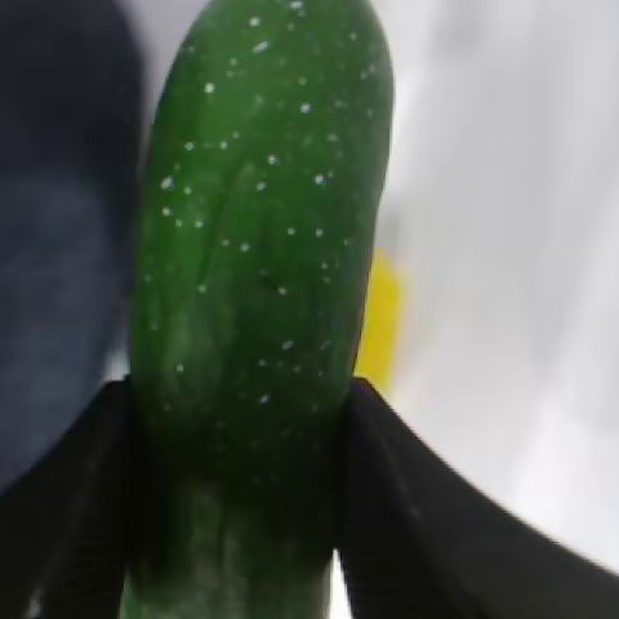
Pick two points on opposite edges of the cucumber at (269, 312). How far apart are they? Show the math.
Physical size: about 3.8 cm
Endpoints: (132, 294), (361, 325)
Size in the image = sqrt((361 - 132)^2 + (325 - 294)^2) = 231 px
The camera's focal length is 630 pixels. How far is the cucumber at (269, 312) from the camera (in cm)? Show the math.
Distance = focal length * physical size / size in the image = 630 * 3.8 / 231 = 10.4 cm
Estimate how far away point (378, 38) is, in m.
0.102
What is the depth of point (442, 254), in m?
0.205
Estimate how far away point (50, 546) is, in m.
0.068
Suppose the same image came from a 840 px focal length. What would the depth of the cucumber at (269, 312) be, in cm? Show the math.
Distance = focal length * physical size / size in the image = 840 * 3.8 / 231 = 13.8 cm
